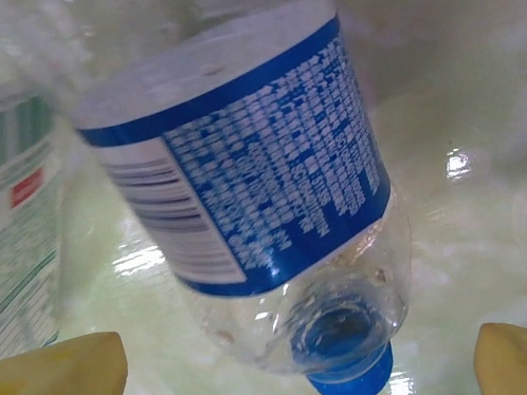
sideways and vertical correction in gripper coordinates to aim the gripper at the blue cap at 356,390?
1.9cm right / 4.2cm down
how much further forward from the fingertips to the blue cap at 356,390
2.3cm
